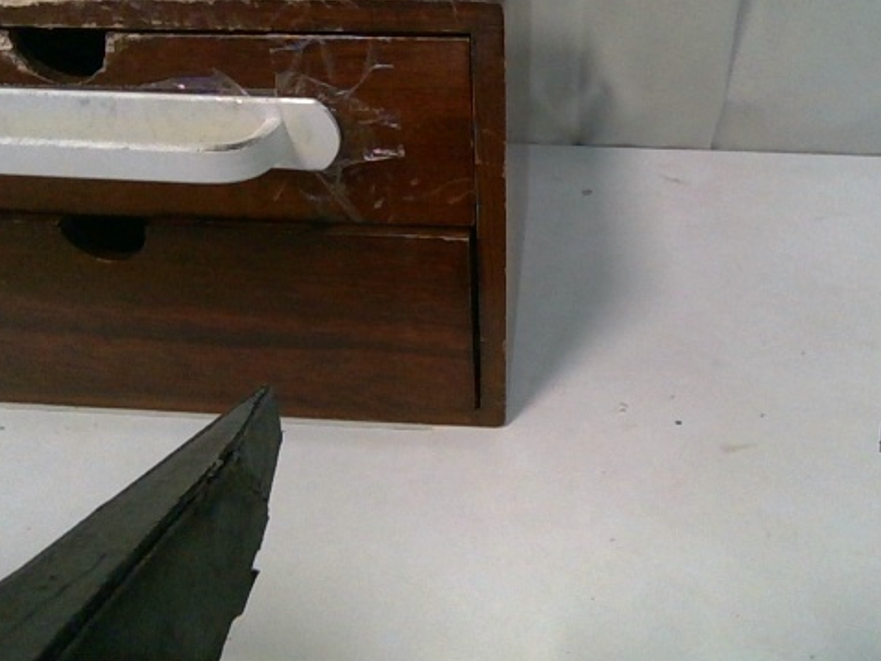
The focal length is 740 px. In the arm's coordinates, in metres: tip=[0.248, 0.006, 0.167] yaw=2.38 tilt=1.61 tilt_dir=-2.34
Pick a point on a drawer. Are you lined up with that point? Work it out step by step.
Drawer: pixel (416, 141)
Going straight down, the gripper lands: below the picture
Offset right in the picture ~ -0.043 m
Offset up in the picture ~ 0.196 m
Picture right, in the arm's axes = (cos(yaw), sin(yaw)) = (cos(2.38), sin(2.38)) = (-0.724, 0.690)
Picture up, in the arm's axes = (-sin(yaw), cos(yaw)) = (-0.690, -0.724)
Move = offset right * picture right + offset up * picture up = -0.043 * (-0.724, 0.690) + 0.196 * (-0.690, -0.724) = (-0.104, -0.172) m
New position = tip + move = (0.248, 0.006) + (-0.104, -0.172) = (0.144, -0.166) m
Distance to move = sqrt((-0.104)**2 + (-0.172)**2) = 0.201 m
Lined up (within 0.02 m)? 0.201 >= 0.02, so no
